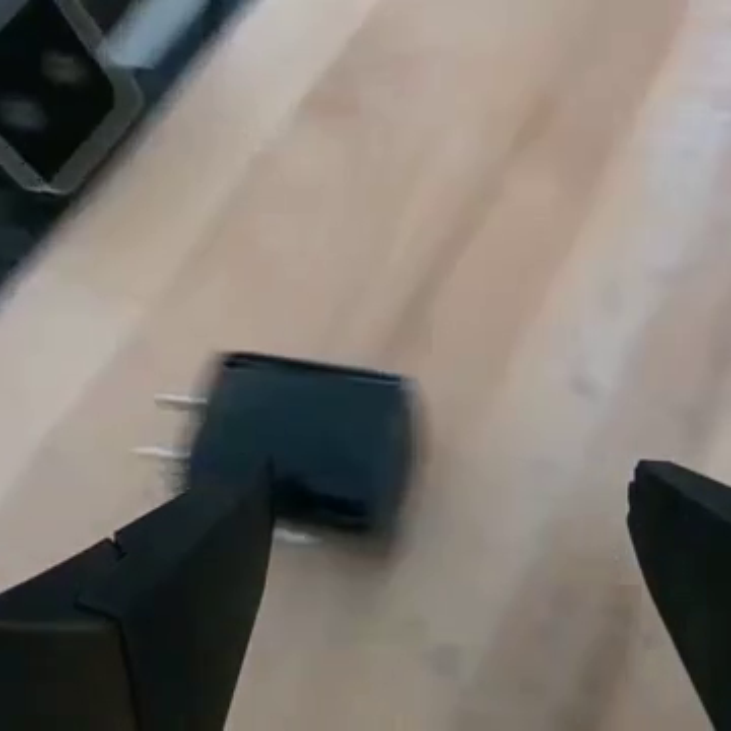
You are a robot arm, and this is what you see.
The separation between the fingertips and the black charger cube seen at 307,419 measures three centimetres.
